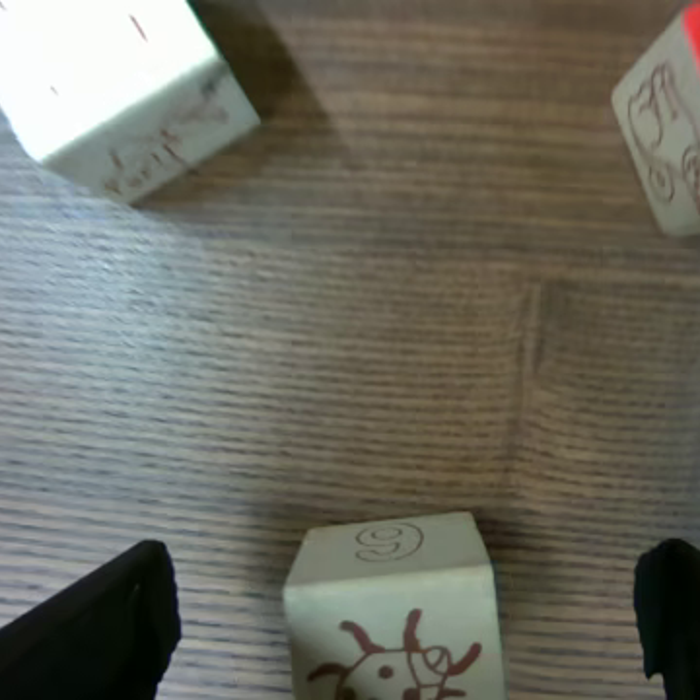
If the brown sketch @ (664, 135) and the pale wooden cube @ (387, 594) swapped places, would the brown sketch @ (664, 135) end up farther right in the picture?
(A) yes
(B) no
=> (B) no
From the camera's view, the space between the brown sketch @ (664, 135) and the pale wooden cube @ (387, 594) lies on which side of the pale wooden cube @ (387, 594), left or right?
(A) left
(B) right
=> (B) right
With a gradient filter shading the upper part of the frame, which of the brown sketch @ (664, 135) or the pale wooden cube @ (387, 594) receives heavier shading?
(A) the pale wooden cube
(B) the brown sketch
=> (B) the brown sketch
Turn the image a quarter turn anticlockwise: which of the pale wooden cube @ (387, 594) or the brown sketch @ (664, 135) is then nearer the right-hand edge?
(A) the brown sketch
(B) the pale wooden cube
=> (B) the pale wooden cube
